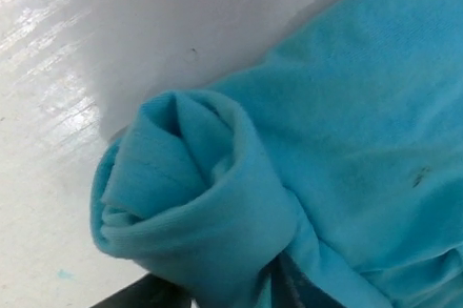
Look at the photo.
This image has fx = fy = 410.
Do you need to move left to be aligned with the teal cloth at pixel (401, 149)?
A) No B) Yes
A
